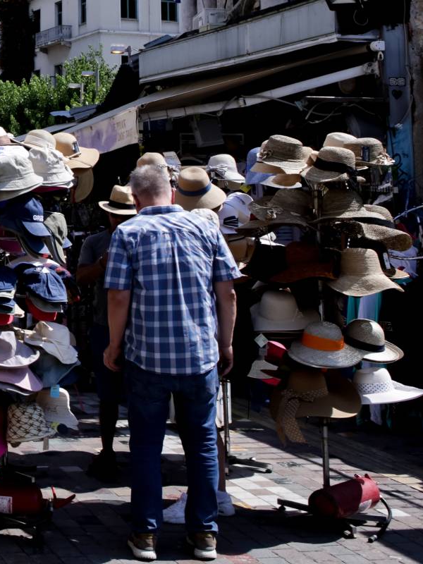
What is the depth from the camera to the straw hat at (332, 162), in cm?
530.5
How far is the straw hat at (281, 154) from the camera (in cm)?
563.3
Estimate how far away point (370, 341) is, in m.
5.344
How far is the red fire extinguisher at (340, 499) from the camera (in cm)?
514.5
